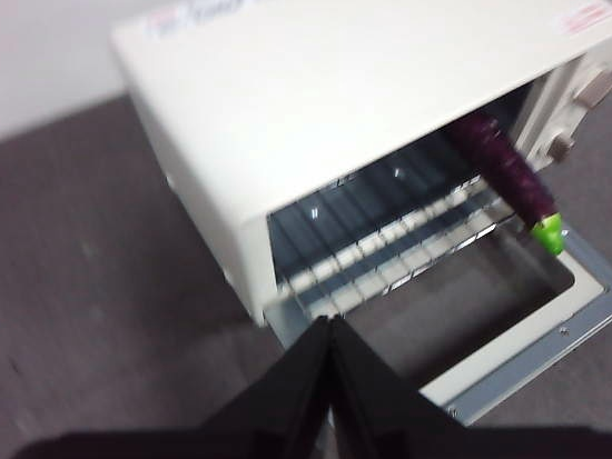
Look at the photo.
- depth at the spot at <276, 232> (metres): 0.493
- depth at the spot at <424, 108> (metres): 0.337
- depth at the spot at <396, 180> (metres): 0.522
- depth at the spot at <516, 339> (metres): 0.418
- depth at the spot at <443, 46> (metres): 0.371
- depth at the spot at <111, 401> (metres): 0.446
